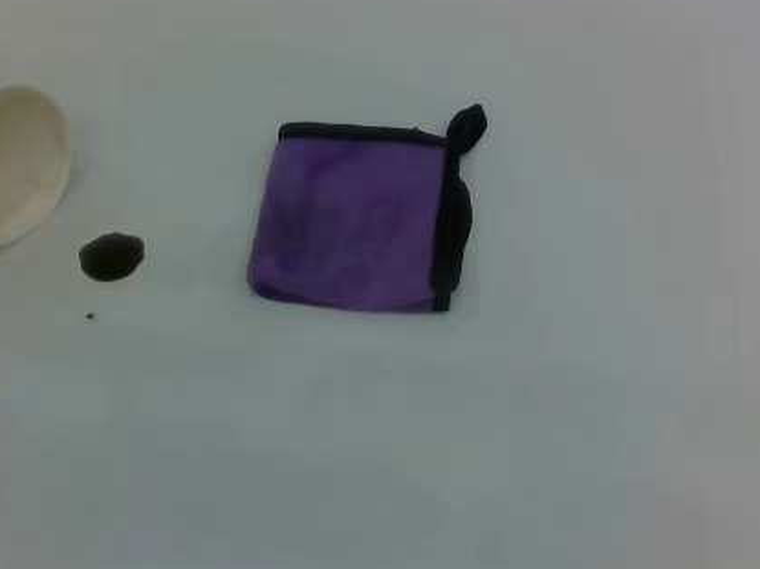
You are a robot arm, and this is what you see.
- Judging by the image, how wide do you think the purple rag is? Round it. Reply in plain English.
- A grasp on the purple rag requires a jaw opening of about 11 centimeters.
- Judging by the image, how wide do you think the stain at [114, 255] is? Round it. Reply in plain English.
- A grasp on the stain at [114, 255] requires a jaw opening of about 4 centimeters.
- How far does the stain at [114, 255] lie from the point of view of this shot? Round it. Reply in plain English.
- The z-distance from the camera to the stain at [114, 255] is 61 centimeters.
